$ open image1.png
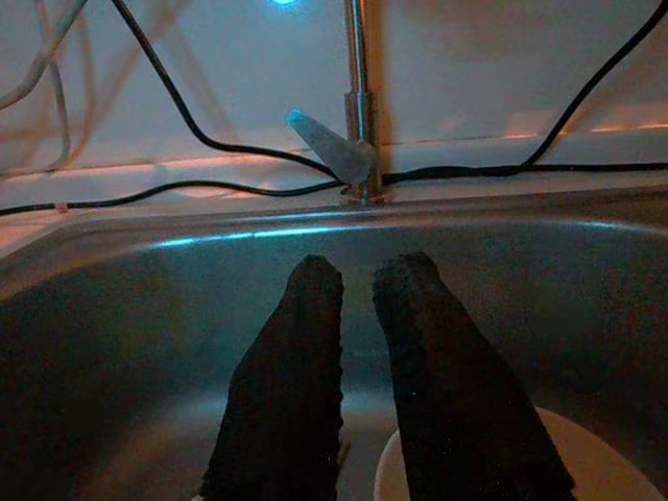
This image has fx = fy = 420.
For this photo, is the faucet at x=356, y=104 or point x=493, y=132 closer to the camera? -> Of the faucet at x=356, y=104 and point x=493, y=132, the shallower in depth is the faucet at x=356, y=104.
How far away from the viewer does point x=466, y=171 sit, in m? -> The range from the camera to point x=466, y=171 is 0.381 m.
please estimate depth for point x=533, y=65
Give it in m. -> Point x=533, y=65 appears at a camera distance of 0.354 m.
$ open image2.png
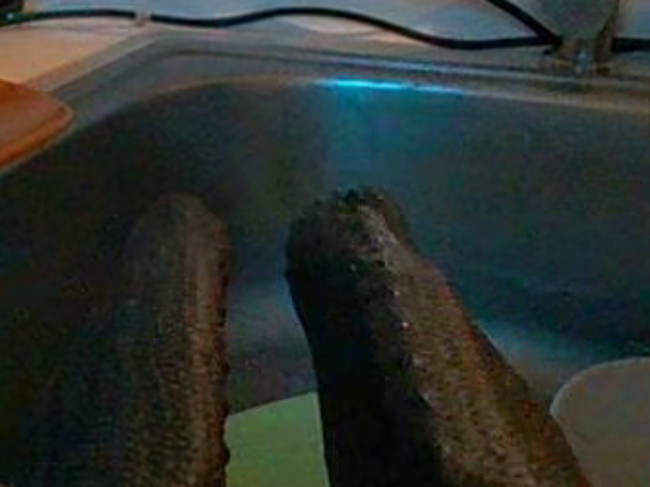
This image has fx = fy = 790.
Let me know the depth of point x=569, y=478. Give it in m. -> From where the picture was taken, point x=569, y=478 is about 0.066 m away.
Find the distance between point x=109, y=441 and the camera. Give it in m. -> Measured from the camera, point x=109, y=441 is 0.061 m away.
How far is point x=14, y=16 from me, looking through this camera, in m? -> In camera coordinates, point x=14, y=16 has a depth of 0.531 m.
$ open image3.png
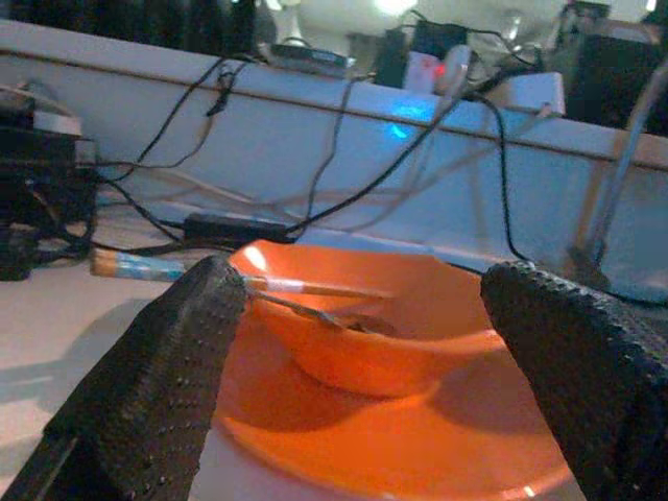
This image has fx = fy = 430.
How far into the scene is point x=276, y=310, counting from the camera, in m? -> From where the picture was taken, point x=276, y=310 is about 0.193 m away.
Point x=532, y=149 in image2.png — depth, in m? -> The depth of point x=532, y=149 in image2.png is 0.451 m.
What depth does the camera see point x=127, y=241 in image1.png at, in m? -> Measured from the camera, point x=127, y=241 in image1.png is 0.327 m away.
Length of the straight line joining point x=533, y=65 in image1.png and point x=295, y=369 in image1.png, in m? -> Point x=295, y=369 in image1.png lies at a distance from point x=533, y=65 in image1.png of about 0.379 m.
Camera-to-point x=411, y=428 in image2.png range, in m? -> From the lens, point x=411, y=428 in image2.png is about 0.067 m away.
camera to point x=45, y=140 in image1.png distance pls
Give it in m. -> Point x=45, y=140 in image1.png appears at a camera distance of 0.411 m.
